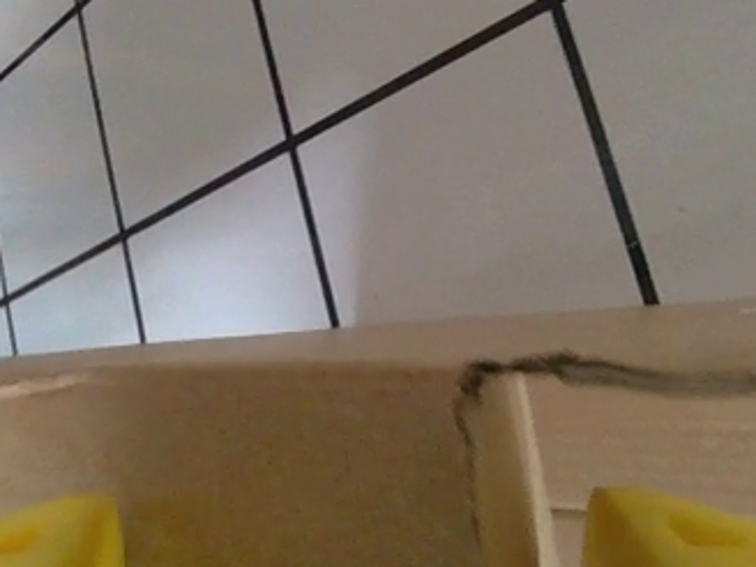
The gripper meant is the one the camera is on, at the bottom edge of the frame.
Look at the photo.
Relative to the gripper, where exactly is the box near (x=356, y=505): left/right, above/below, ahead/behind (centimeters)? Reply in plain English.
0.0 centimetres to the right, 1.7 centimetres up and 1.2 centimetres back to reach the box.
